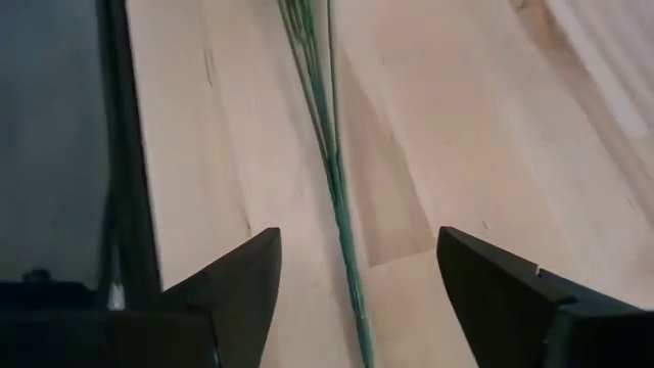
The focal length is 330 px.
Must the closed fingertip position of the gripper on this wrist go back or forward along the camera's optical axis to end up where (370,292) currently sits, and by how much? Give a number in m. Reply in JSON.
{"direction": "forward", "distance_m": 0.039}

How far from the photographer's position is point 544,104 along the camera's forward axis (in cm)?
15.3

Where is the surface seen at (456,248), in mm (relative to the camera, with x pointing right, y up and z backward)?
(34, -18, -91)

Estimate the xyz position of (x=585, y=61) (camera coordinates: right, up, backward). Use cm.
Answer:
(11.9, 5.8, -15.5)

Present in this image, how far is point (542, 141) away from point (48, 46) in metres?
0.31

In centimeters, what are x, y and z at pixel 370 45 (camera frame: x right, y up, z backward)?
(2.0, 7.4, -17.7)

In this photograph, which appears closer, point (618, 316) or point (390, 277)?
point (618, 316)

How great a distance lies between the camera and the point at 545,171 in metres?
0.15

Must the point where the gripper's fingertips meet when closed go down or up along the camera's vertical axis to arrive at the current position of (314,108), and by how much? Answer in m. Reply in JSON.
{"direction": "up", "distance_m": 0.058}

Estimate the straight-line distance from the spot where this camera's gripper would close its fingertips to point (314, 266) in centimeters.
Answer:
5.4

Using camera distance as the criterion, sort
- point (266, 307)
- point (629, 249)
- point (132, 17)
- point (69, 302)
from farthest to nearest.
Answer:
1. point (132, 17)
2. point (69, 302)
3. point (629, 249)
4. point (266, 307)

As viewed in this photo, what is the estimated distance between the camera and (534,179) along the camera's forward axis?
0.15 m

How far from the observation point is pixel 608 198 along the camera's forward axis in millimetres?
139

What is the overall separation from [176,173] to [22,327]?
0.518 feet

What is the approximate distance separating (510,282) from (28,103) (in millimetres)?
289

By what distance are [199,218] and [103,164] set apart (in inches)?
2.93

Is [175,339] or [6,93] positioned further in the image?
[6,93]

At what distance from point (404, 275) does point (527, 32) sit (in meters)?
0.14

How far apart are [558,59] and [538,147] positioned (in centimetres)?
4.6

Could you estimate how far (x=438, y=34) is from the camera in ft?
0.56

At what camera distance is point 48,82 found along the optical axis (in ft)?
0.71

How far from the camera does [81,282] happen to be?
0.17m

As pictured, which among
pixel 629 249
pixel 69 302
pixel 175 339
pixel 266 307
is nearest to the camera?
pixel 175 339

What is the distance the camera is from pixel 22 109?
214mm

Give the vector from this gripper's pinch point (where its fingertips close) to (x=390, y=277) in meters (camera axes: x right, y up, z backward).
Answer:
(0.016, -0.024, -0.039)

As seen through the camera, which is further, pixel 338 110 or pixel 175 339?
pixel 338 110

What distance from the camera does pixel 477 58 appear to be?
0.17 meters
